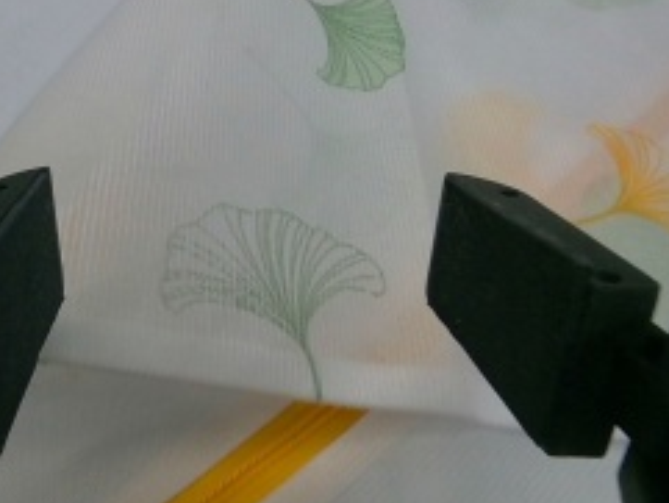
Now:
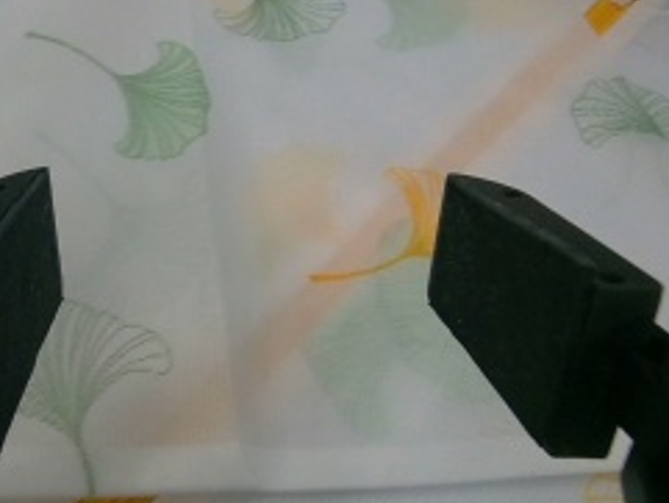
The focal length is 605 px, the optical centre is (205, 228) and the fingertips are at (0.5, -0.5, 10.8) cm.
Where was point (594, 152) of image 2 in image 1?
out of view
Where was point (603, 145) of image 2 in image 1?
out of view
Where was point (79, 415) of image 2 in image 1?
[302, 322]
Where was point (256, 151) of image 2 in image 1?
[455, 93]
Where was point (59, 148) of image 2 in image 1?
[267, 69]
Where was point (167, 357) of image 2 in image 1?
[380, 279]
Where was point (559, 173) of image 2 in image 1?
out of view
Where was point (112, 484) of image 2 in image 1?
[335, 392]
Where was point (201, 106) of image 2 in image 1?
[397, 43]
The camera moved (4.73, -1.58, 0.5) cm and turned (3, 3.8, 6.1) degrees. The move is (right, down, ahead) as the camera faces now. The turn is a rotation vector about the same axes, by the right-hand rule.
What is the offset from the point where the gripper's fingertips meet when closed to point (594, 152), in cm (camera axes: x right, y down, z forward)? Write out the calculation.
In image 1: out of view, so can't triangulate
Depth by eye ≈ 20.2 cm
Right of the camera = (x - centre x) × depth / focal length = (594 - 205) × 20.2 / 605 = 13.0 cm
Down from the camera = (y - centre y) × depth / focal length = (152 - 228) × 20.2 / 605 = -2.5 cm
Offset = (right, down, depth) - fingertips = (13.0, -2.5, 20.2) - (0.5, -0.5, 10.8) = (12.5, -2.0, 9.4) cm
If I closed now, would that point be between the fingertips? no
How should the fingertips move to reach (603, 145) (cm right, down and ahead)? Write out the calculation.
In image 1: out of view, so can't triangulate
Depth by eye ≈ 20.4 cm
Right of the camera ≈ 13.6 cm
Down from the camera ≈ -2.8 cm
Offset = (right, down, depth) - fingertips = (13.6, -2.8, 20.4) - (0.5, -0.5, 10.8) = (13.1, -2.3, 9.6) cm
If I closed now, would that point be between the fingertips? no
